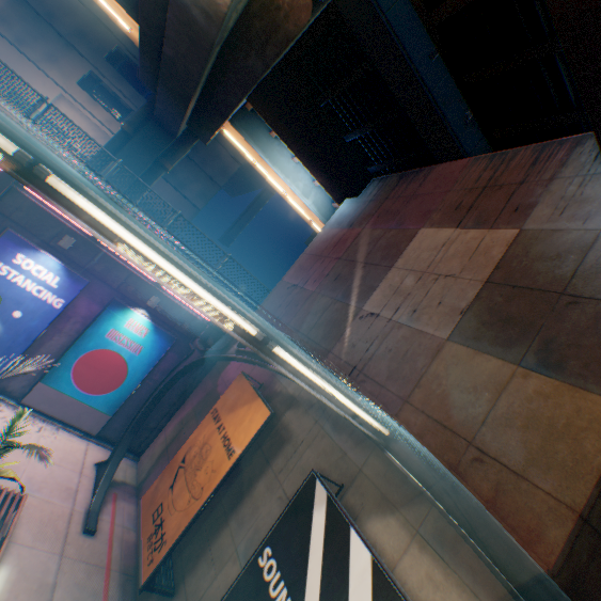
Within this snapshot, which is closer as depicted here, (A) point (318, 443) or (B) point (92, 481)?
(A) point (318, 443)

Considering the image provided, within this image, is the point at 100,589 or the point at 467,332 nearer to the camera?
the point at 467,332

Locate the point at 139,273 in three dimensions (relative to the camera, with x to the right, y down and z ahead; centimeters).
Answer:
(-537, -92, 1162)

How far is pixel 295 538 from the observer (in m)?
5.58

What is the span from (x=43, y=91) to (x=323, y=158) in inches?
1024

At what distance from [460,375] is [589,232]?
11.6 ft

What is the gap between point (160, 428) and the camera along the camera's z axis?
13923 millimetres

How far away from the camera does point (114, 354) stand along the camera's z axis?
1259 centimetres

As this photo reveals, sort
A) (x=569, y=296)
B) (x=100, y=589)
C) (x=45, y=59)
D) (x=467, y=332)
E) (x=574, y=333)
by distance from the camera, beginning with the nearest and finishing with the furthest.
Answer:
1. (x=574, y=333)
2. (x=569, y=296)
3. (x=467, y=332)
4. (x=100, y=589)
5. (x=45, y=59)

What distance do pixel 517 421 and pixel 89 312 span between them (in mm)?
12743

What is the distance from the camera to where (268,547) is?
5844 mm

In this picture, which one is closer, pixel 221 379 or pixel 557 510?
pixel 557 510

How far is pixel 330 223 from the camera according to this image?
15.1 m

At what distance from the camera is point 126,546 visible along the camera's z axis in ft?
32.5

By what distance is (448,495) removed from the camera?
3720mm

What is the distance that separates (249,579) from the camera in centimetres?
574

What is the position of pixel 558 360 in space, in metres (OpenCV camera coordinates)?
(3.98, 0.91, 5.14)

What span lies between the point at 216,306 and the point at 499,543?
3.41 m

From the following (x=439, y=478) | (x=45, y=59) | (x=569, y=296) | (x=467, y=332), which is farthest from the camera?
(x=45, y=59)

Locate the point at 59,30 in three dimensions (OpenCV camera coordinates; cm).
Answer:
(-1831, -2059, 2581)

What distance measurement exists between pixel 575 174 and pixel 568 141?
1.40 m

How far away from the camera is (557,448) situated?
4524mm

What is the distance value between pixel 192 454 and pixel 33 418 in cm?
638
